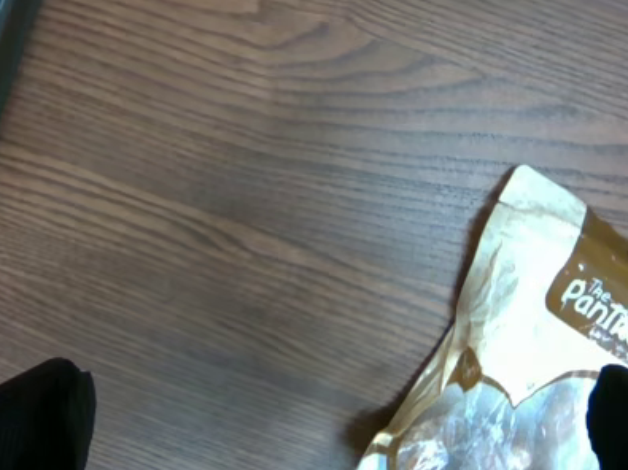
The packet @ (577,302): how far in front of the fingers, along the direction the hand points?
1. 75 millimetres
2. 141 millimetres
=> 2.
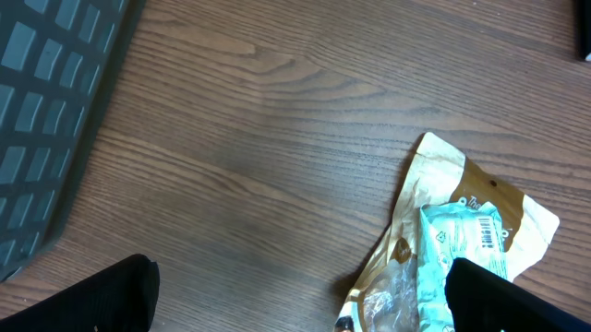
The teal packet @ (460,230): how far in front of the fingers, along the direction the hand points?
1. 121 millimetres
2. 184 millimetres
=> 1.
